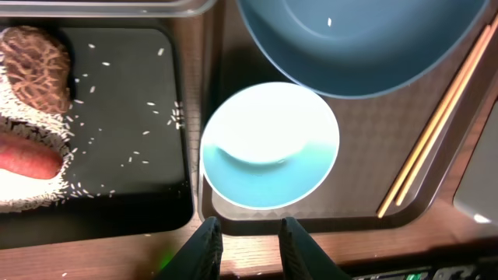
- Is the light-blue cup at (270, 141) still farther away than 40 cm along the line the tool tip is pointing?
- no
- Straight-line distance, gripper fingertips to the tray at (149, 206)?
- 20.0 cm
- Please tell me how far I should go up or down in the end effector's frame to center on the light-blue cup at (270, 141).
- down by 4.3 cm
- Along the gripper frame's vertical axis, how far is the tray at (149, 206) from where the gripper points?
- down by 10.6 cm
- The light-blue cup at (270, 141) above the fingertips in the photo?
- yes
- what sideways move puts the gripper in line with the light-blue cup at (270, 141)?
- right by 2.1 cm
